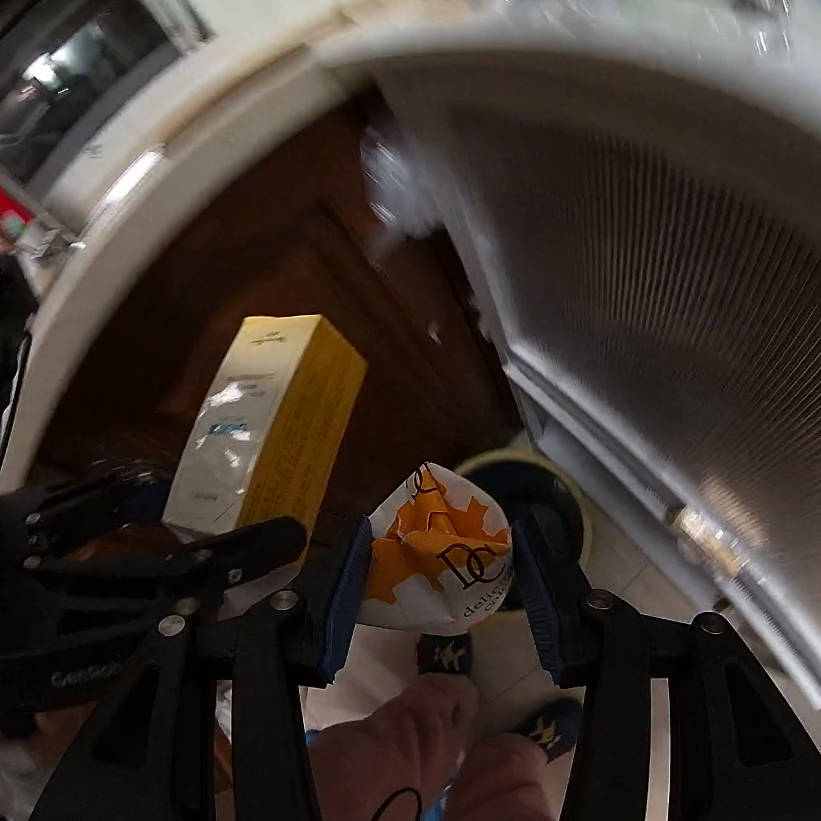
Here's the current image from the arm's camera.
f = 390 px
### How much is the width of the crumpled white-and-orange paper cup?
Approx. 0.039 metres.

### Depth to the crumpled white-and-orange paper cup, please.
Approx. 0.100 metres.

